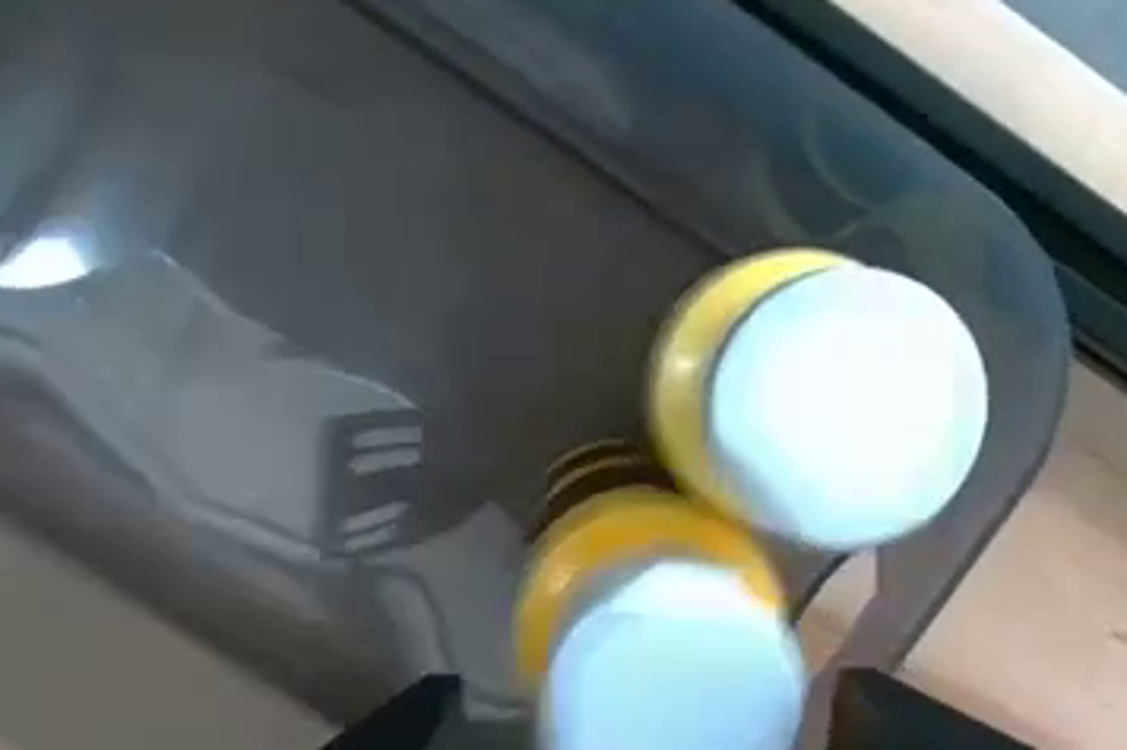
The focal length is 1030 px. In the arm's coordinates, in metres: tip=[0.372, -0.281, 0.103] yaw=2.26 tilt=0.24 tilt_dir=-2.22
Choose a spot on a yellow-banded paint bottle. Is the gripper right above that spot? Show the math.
Yellow-banded paint bottle: at (663, 672)
Where the gripper would land: (668, 706)
Offset right in the image ≈ 0.000 m
Offset up in the image ≈ 0.004 m
Image right, in the arm's axes = (cos(yaw), sin(yaw)) = (cos(2.26), sin(2.26)) = (-0.636, 0.772)
Image up, in the arm's axes = (-sin(yaw), cos(yaw)) = (-0.772, -0.636)
Move = offset right * image right + offset up * image up = 0.000 * (-0.636, 0.772) + 0.004 * (-0.772, -0.636) = (-0.003, -0.003) m
New position = tip + move = (0.372, -0.281) + (-0.003, -0.003) = (0.369, -0.284) m
Length of the move = sqrt((-0.003)^2 + (-0.003)^2) = 0.004 m
Lined up (within 0.02 m)? 0.004 < 0.02, so yes
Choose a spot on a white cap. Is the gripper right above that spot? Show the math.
White cap: at (846, 384)
Where the gripper would land: (668, 706)
Offset right in the image ≈ 0.017 m
Offset up in the image ≈ 0.034 m
Image right, in the arm's axes = (cos(yaw), sin(yaw)) = (cos(2.26), sin(2.26)) = (-0.636, 0.772)
Image up, in the arm's axes = (-sin(yaw), cos(yaw)) = (-0.772, -0.636)
Move = offset right * image right + offset up * image up = 0.017 * (-0.636, 0.772) + 0.034 * (-0.772, -0.636) = (-0.037, -0.008) m
New position = tip + move = (0.372, -0.281) + (-0.037, -0.008) = (0.335, -0.289) m
Length of the move = sqrt((-0.037)^2 + (-0.008)^2) = 0.038 m
Lined up (within 0.02 m)? 0.038 >= 0.02, so no
